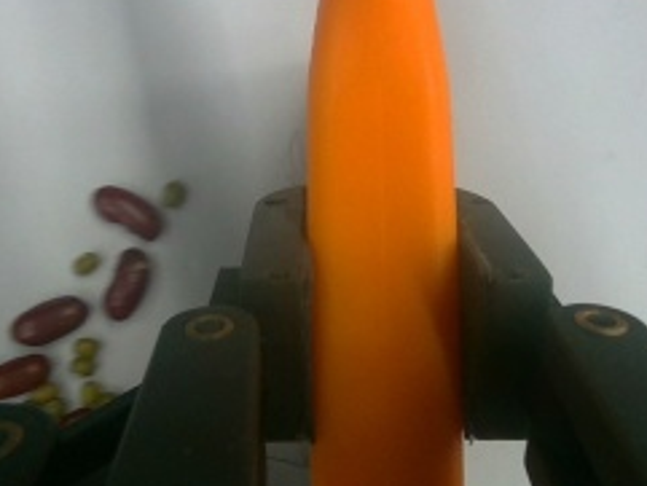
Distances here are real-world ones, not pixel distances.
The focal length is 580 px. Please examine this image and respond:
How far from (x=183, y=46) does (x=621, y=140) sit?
0.144 metres

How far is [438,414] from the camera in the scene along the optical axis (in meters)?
0.068

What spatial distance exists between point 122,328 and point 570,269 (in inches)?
5.18

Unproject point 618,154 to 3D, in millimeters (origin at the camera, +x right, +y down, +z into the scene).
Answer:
(98, -29, 192)

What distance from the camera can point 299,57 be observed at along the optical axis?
14.8cm

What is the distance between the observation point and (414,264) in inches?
2.70

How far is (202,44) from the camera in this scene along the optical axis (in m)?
0.139

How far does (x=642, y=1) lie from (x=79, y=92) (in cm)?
19.1

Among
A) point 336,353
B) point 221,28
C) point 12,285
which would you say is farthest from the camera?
point 221,28

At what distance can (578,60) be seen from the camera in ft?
0.619

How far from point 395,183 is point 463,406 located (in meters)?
0.029

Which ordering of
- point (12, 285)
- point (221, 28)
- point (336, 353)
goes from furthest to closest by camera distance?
1. point (221, 28)
2. point (12, 285)
3. point (336, 353)

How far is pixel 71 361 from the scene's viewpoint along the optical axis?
4.76 inches

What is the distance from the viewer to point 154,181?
0.131 m

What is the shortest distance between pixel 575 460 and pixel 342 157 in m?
0.043

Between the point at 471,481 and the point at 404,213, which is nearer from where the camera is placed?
the point at 404,213

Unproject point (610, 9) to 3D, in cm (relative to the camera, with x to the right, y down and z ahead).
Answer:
(9.8, -8.0, 19.7)

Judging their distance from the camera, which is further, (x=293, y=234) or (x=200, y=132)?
(x=200, y=132)

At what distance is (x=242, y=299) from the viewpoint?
0.214ft

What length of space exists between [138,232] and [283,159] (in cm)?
3.9

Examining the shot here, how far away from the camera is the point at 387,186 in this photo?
0.070 m

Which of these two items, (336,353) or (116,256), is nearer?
(336,353)

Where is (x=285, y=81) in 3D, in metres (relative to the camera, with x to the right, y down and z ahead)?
(-0.009, -0.040, 0.146)
